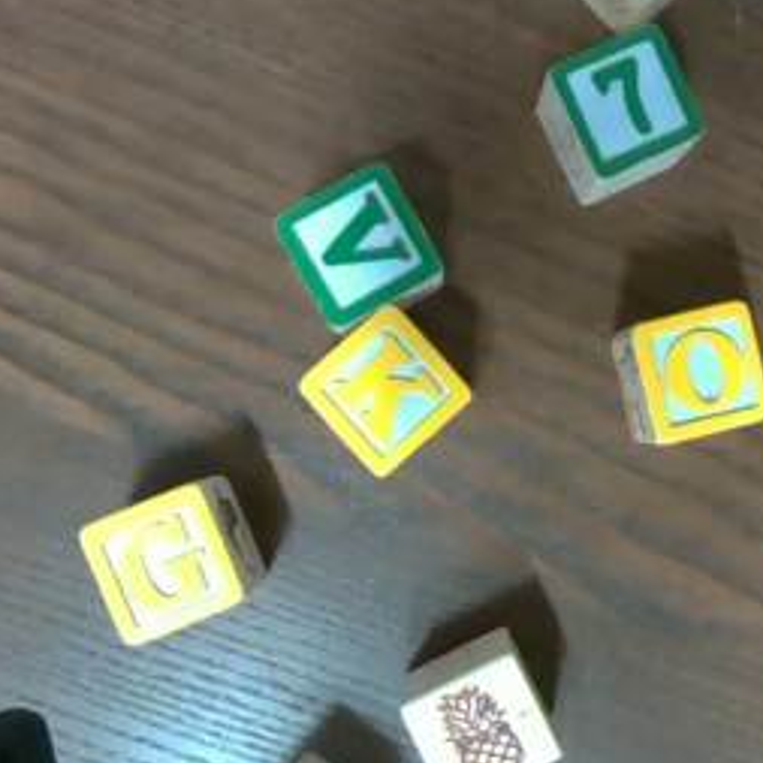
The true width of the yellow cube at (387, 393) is 3.0 centimeters.
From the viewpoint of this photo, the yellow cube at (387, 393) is 23.1 centimeters away.
